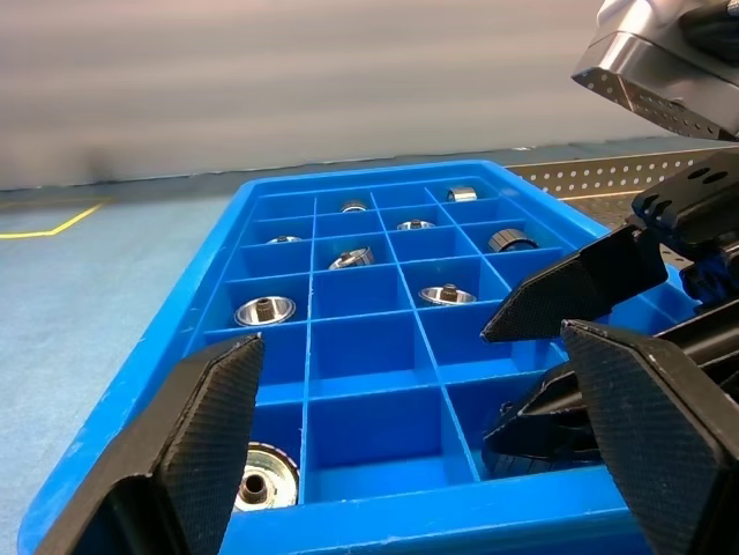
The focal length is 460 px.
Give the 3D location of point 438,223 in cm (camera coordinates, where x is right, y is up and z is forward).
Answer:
(5.6, 4.7, 37.2)

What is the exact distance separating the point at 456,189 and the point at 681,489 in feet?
1.21

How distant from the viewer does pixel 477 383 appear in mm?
165

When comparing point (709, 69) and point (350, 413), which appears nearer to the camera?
point (709, 69)

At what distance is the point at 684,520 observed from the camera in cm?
6.5

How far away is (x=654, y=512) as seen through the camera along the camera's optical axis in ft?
0.24

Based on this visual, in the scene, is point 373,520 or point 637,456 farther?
point 373,520

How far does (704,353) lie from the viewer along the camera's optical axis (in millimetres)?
118

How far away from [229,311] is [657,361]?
0.22 metres

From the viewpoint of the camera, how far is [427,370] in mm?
188

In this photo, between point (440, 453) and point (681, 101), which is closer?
point (681, 101)

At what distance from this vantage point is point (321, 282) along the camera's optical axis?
0.27m

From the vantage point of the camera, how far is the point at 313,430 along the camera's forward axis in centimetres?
17.1

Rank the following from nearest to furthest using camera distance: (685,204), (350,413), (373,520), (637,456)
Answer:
(637,456), (373,520), (685,204), (350,413)

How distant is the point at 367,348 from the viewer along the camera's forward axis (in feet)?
0.74

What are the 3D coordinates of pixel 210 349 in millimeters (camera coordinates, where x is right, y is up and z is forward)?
(-31, -13, 88)

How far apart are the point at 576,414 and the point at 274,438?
107mm

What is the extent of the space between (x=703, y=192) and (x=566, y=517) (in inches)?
4.13

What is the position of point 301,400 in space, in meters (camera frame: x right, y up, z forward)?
(-0.025, -0.044, 0.167)

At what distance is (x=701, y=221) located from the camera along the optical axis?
0.13 m

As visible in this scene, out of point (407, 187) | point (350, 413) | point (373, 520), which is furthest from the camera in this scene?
point (407, 187)

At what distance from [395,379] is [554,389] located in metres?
0.10
